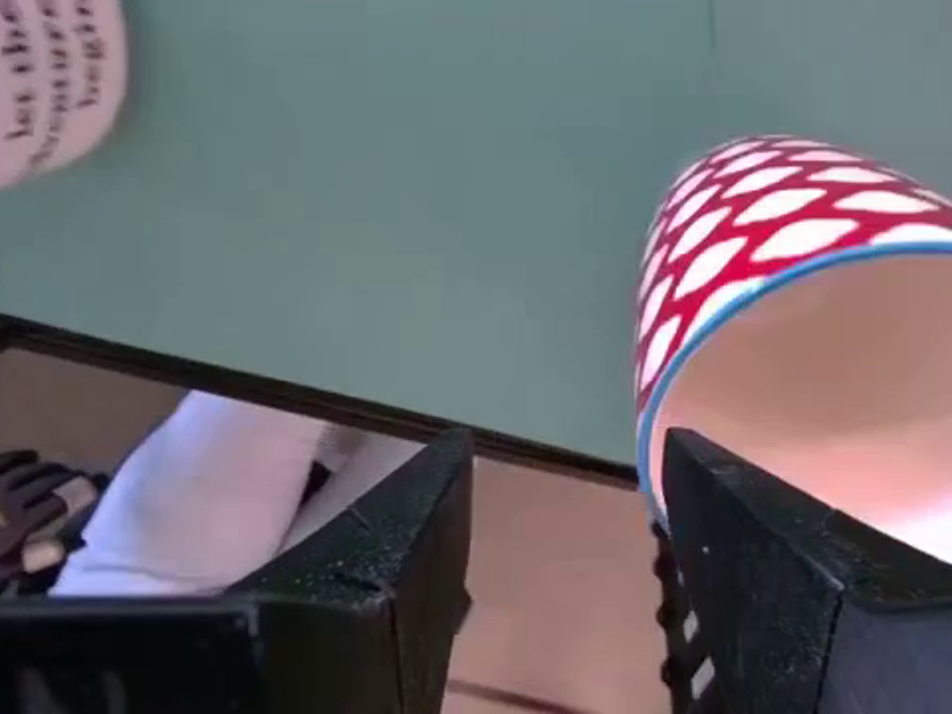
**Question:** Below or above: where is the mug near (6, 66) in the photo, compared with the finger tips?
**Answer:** Above.

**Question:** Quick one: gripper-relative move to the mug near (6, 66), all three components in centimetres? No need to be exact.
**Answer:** Left by 14 cm, up by 7 cm and forward by 8 cm.

